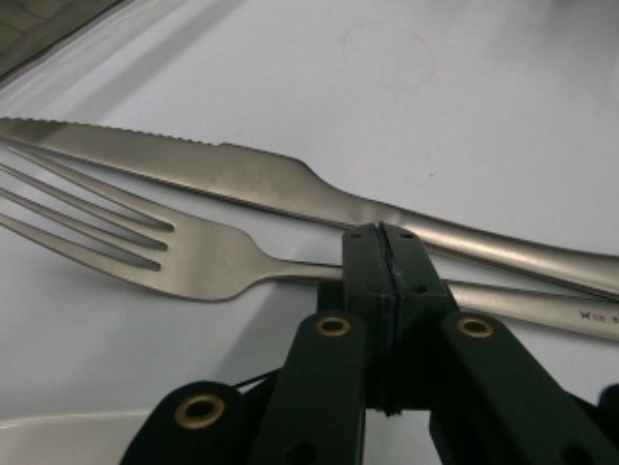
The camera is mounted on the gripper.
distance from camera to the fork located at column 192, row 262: 11.4 cm
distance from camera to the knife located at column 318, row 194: 12.8 cm
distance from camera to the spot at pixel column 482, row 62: 17.3 cm
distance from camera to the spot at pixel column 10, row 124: 12.6 cm
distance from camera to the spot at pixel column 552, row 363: 11.3 cm
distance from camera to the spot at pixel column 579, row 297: 12.1 cm
